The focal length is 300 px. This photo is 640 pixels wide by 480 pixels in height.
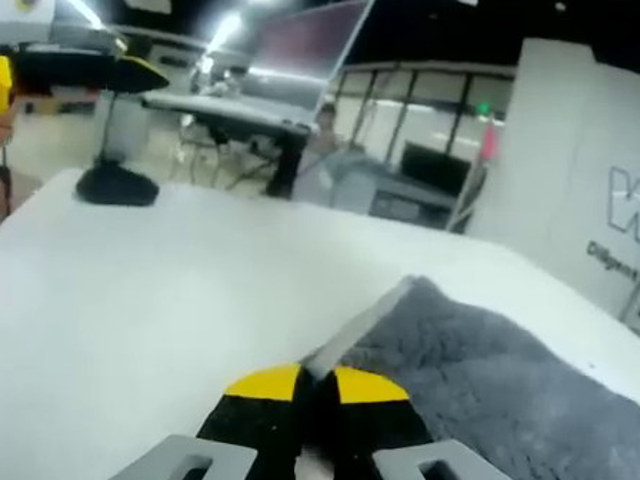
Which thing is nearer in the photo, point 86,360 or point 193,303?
point 86,360

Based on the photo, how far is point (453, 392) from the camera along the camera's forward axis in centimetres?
13.5

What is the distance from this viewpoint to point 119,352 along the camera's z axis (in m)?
0.126

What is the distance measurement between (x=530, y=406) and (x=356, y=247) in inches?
11.63

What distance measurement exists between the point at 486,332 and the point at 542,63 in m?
3.088

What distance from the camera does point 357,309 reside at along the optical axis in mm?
252

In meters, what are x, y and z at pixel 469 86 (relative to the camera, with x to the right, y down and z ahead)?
(1.958, -1.961, 3.222)

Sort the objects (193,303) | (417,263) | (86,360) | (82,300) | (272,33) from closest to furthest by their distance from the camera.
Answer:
(86,360), (82,300), (193,303), (417,263), (272,33)

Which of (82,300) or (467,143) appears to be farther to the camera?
(467,143)

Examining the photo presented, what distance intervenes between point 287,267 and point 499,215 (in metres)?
2.668

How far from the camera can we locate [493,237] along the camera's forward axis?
2426 mm

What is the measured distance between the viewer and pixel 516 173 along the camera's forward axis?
2233 millimetres

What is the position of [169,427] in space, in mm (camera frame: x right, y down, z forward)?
(-65, 83, 102)

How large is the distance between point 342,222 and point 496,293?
274 millimetres

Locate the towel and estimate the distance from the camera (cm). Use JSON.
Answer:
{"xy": [517, 409], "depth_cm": 12.7}

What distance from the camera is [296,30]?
1.666 ft

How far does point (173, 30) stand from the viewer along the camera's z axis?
354.0 cm

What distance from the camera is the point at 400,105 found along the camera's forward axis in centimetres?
423.0
